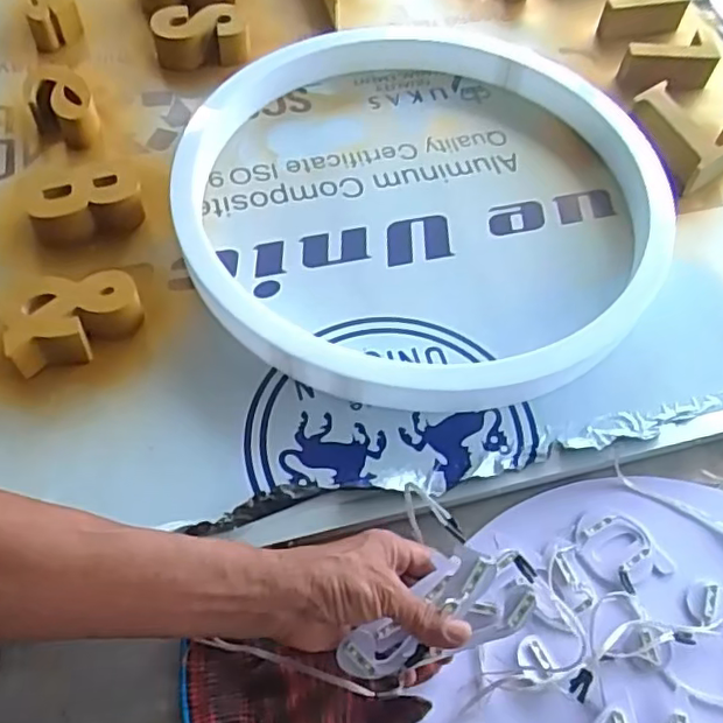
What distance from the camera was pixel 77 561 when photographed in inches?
14.27

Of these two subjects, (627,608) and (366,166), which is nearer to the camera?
(627,608)

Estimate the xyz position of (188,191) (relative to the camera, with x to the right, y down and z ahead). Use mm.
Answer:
(-181, -177, 715)

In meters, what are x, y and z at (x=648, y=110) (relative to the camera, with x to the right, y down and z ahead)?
(0.331, -0.290, 0.788)

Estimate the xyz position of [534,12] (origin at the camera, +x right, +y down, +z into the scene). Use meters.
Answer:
(0.242, -0.487, 0.954)

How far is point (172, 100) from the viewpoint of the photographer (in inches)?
31.15

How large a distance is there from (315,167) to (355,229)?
0.100 m

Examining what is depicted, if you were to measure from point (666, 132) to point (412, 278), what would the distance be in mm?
352

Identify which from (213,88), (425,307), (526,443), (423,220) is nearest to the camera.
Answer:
(526,443)

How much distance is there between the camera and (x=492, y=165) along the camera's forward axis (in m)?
0.783

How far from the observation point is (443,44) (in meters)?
0.855

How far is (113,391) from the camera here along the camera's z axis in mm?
636

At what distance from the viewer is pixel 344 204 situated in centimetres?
73.3

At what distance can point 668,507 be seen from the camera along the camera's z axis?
0.582m

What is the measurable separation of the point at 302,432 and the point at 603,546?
0.267 metres

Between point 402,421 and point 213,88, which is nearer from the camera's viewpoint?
point 402,421

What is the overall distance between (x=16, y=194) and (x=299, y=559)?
47.9cm

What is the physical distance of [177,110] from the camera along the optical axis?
0.794 metres

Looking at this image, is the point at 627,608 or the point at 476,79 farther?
the point at 476,79

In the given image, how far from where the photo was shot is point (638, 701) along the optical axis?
0.501 metres

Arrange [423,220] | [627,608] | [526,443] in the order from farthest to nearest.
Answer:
[423,220]
[526,443]
[627,608]

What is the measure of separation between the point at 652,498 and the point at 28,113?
739mm

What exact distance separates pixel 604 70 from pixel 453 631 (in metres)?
0.774
